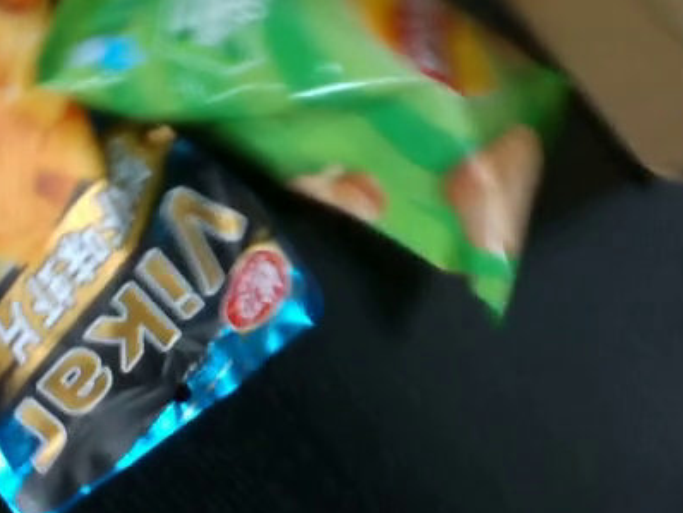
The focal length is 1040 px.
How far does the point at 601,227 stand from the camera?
1.576ft

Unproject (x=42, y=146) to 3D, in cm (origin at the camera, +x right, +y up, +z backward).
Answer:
(-10.1, 3.7, -35.7)

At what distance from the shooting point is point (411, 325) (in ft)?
1.46

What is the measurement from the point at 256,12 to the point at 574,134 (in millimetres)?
184

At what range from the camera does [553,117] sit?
1.493 feet

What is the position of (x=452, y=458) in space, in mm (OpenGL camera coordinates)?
(48, -87, -444)

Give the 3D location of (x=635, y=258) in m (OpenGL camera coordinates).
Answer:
(0.136, -0.001, -0.483)

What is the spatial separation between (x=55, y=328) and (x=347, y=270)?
12.8cm

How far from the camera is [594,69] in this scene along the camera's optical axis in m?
0.46

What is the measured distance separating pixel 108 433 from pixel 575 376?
0.694 ft

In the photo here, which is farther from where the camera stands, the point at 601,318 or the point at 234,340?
the point at 601,318

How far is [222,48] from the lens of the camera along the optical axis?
1.175ft

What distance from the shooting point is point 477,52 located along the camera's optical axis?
16.02 inches

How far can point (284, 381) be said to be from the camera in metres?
0.42

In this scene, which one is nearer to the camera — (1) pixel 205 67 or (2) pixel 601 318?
(1) pixel 205 67

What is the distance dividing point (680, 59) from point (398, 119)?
0.11 m

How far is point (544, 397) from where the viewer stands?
18.14 inches

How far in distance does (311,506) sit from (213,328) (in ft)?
0.32

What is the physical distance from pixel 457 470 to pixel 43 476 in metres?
0.17

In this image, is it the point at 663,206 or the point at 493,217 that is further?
the point at 663,206

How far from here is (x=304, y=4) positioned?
36.6 cm
